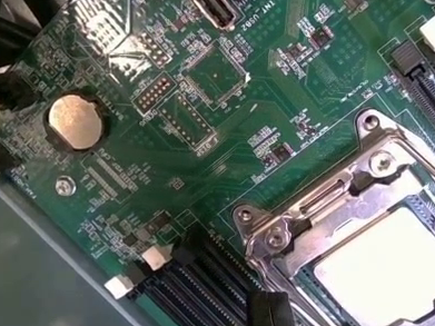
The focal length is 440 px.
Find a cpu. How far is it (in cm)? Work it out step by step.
Pixel: (388, 267)
Edges: (346, 310), (432, 235)
Size in pixels = √((432 − 346)² + (310 − 235)²) = 114 px
True size ≈ 4.2 cm
Depth = focal length × true size ÷ size in pixels = 440 × 4.2 ÷ 114 = 16.2 cm
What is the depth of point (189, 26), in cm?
14.4
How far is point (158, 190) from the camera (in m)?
0.166
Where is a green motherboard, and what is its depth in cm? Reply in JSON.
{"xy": [247, 76], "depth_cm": 14.8}
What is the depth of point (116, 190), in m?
0.168
